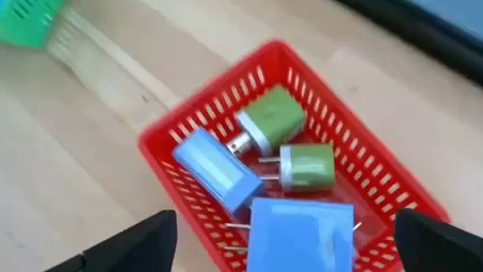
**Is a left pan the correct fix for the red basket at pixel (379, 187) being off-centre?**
No

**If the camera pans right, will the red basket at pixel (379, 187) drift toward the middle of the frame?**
Yes

